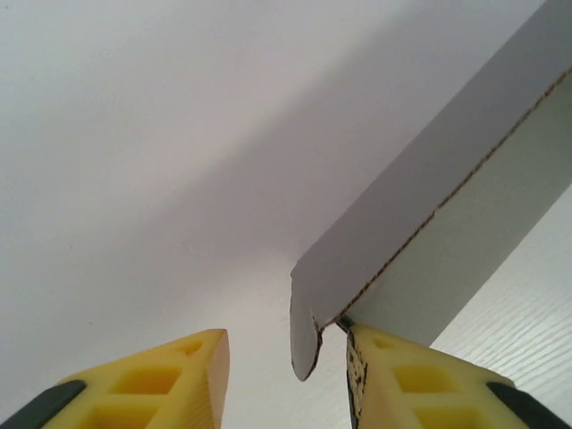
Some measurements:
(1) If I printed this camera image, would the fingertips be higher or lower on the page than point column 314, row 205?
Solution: lower
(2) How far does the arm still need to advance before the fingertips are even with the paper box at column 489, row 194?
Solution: approximately 13.4 centimeters
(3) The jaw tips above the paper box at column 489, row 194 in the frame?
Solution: nope
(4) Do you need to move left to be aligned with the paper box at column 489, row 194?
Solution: nope
